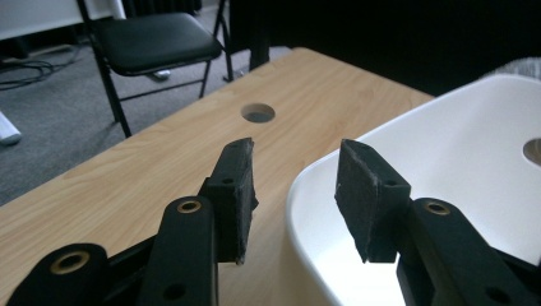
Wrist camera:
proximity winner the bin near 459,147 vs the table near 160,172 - The bin
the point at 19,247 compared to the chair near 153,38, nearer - The point at 19,247
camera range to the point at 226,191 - 2.9 inches
